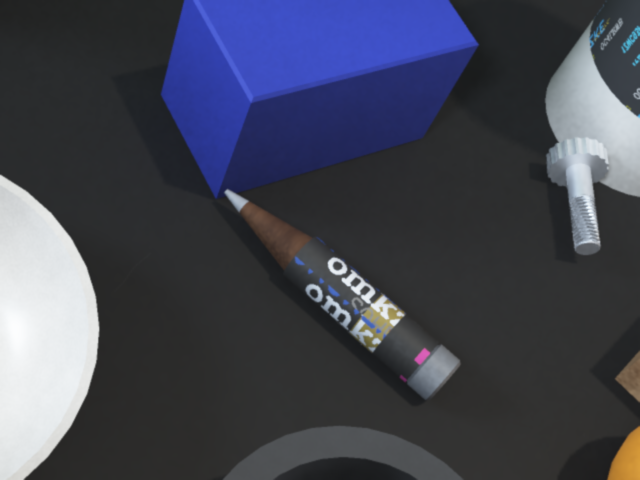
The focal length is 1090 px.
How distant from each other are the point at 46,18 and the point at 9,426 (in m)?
0.169

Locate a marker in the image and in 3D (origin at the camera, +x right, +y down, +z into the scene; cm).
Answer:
(353, 302), at (1.1, 2.1, 37.0)

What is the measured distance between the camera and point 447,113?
0.449m

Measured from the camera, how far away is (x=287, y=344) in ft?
1.227

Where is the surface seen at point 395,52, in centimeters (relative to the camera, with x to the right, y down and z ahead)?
(2.6, -6.4, 37.5)

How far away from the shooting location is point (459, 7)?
48.3 centimetres

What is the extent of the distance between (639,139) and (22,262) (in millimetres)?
239

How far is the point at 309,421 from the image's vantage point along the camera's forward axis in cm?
36.2

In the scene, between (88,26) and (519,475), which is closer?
(519,475)

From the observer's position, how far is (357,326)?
0.371 metres

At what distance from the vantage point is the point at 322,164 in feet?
1.355

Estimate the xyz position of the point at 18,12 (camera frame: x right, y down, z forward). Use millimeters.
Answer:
(-115, -86, 415)

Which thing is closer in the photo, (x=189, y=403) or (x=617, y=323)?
(x=189, y=403)

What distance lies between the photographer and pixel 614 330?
1.364 ft

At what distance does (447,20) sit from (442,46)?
0.043ft

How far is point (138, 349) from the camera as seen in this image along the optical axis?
0.358m

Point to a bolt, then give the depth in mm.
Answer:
(578, 176), 429 mm

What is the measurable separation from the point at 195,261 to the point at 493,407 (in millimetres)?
117

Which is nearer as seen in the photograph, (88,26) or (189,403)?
(189,403)
